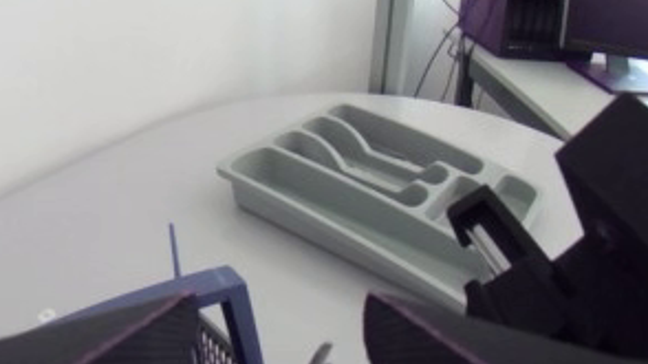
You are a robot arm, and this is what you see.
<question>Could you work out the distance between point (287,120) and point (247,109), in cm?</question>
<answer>About 8.4 centimeters, straight-line.</answer>
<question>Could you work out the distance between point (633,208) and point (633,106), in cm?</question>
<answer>About 2.6 centimeters, straight-line.</answer>
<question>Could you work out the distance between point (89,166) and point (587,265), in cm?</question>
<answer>About 72.3 centimeters, straight-line.</answer>
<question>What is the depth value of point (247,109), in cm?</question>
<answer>Maybe 90.4 centimeters.</answer>
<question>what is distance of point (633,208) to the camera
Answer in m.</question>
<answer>0.086 meters or so.</answer>
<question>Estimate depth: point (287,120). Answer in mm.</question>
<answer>Maybe 876 millimeters.</answer>
